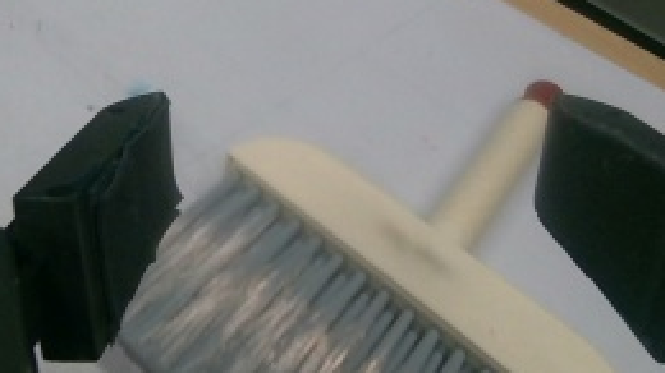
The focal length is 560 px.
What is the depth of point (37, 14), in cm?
27.0
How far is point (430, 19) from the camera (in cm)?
36.2
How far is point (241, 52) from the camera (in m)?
0.289
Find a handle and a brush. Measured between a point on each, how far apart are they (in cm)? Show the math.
Handle: pixel (464, 213), depth: about 22.0 cm
Brush: pixel (320, 310), depth: about 17.5 cm
Difference across the image: about 6.2 cm
Depth difference = 22.0 - 17.5 = 4.5 cm
Total distance = sqrt(difference across the image^2 + depth difference^2) = sqrt(6.2^2 + 4.5^2) = 7.7 cm
